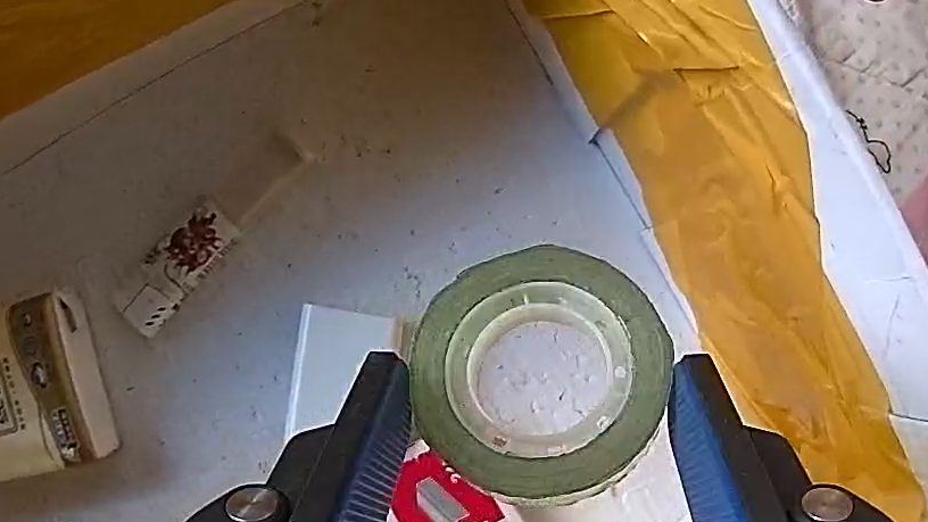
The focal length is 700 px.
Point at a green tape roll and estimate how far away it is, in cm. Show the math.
Location: (572, 299)
Opposite edges: (460, 472), (620, 272)
Span in the image = sqrt((620 - 460)^2 + (472 - 272)^2) = 256 px
Real span ≈ 4.6 cm
Distance from the camera = focal length * real span / span in the image = 700 * 4.6 / 256 = 12.6 cm
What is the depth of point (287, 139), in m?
0.213
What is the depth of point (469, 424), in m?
0.116
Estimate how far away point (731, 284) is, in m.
0.179
